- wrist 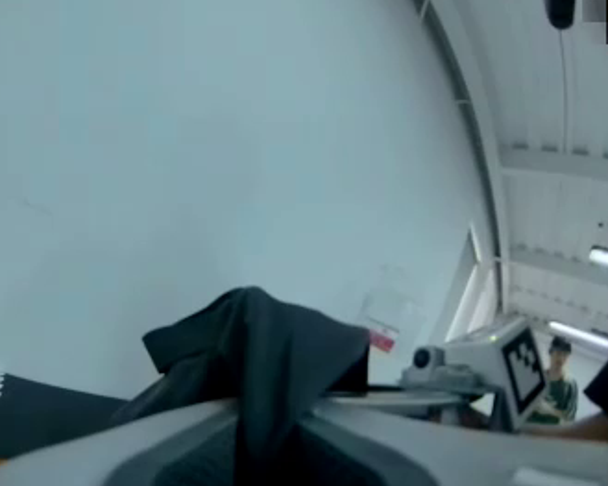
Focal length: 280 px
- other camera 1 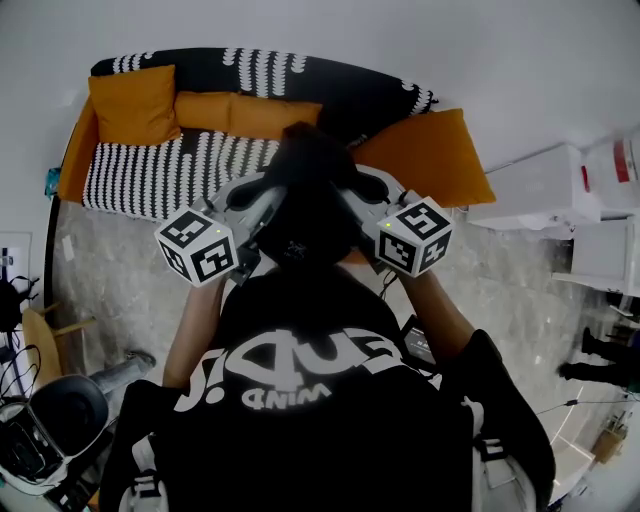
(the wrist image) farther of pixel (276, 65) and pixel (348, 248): pixel (348, 248)
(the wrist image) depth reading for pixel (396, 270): 126.8 centimetres
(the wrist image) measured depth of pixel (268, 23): 68.2 centimetres
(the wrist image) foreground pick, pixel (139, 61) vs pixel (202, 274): pixel (139, 61)
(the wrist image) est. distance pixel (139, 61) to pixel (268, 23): 40.2 centimetres
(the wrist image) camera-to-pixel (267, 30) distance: 68.3 centimetres
